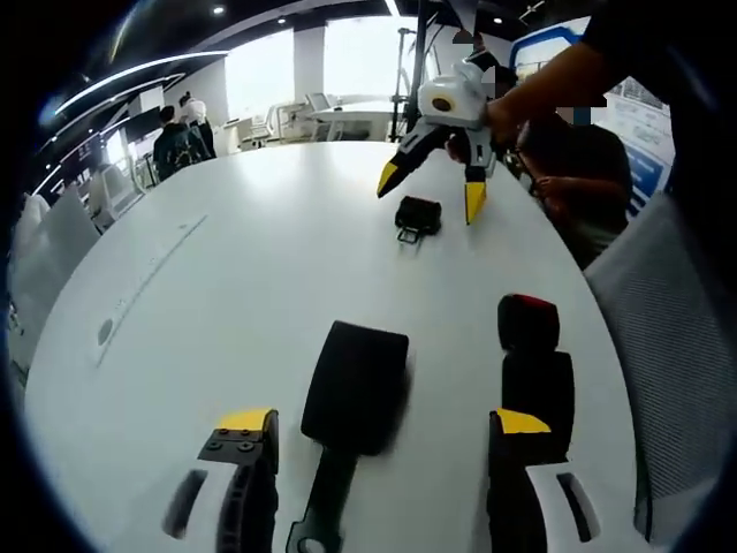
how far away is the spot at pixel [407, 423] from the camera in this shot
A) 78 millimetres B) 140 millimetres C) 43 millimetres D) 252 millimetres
B)
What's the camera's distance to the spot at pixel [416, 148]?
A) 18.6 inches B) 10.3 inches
B)
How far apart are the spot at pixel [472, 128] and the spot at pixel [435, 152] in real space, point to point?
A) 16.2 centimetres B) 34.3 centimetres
B)
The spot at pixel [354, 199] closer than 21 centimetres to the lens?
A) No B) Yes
A)
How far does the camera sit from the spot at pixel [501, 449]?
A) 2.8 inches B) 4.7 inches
A)
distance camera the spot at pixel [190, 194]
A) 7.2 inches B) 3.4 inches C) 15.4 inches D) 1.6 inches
C)
